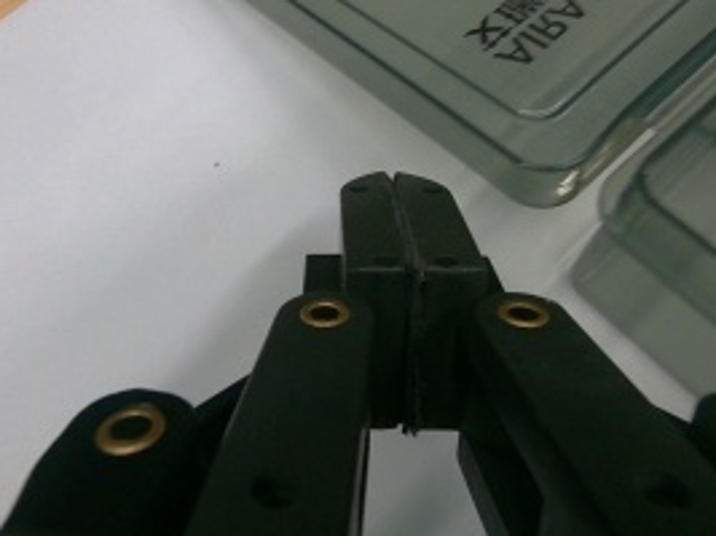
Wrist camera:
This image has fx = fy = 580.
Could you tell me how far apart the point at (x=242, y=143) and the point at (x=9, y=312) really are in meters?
Approximately 0.061 m.
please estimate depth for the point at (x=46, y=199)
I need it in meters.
It's 0.130 m away.
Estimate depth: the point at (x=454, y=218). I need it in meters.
About 0.098 m from the camera.
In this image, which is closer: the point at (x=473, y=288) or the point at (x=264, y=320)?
That would be the point at (x=473, y=288).
